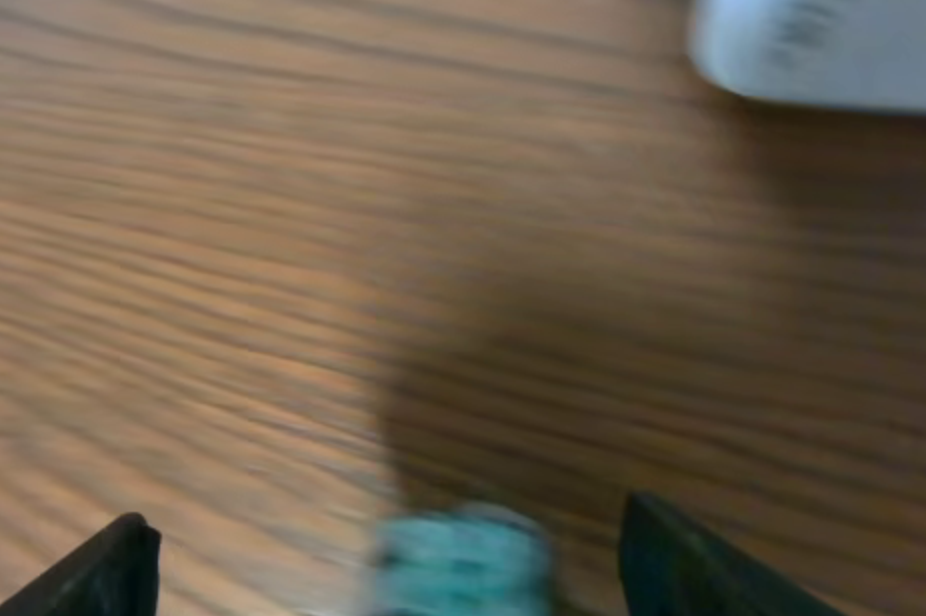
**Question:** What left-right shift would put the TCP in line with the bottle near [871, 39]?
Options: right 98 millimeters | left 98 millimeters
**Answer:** right 98 millimeters

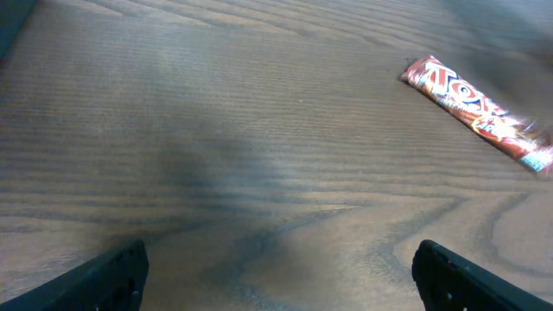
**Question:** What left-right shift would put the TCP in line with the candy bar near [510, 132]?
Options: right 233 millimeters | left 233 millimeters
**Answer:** right 233 millimeters

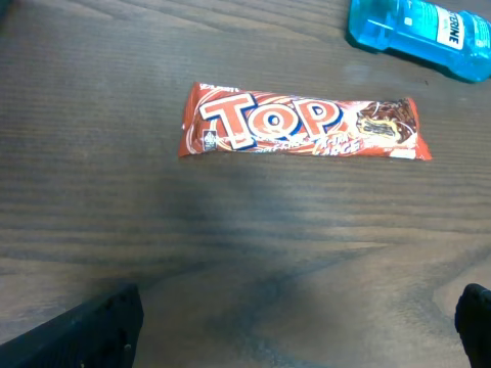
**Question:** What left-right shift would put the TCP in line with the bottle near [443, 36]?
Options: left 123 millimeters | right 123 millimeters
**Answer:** right 123 millimeters

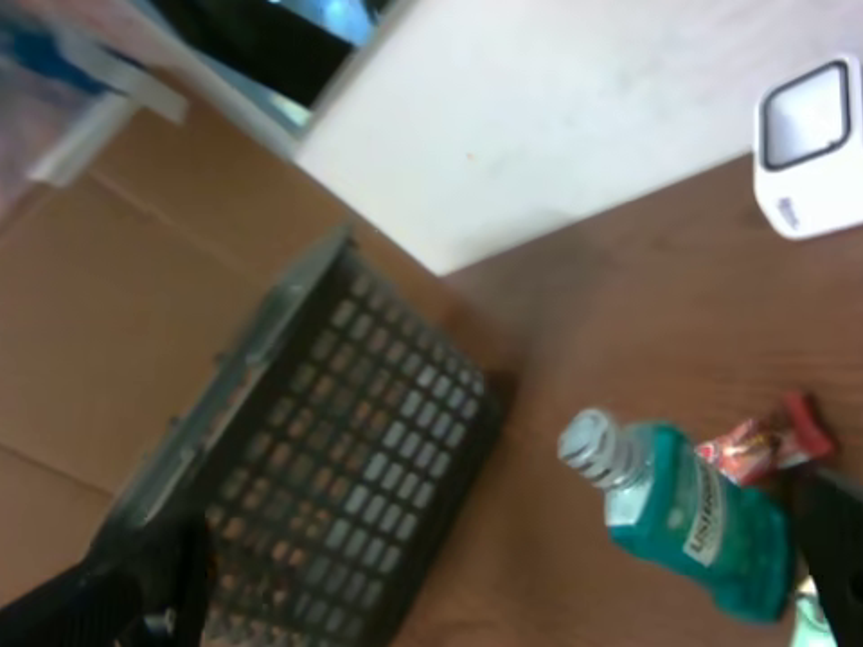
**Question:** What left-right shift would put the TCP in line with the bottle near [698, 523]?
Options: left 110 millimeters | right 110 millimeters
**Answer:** right 110 millimeters

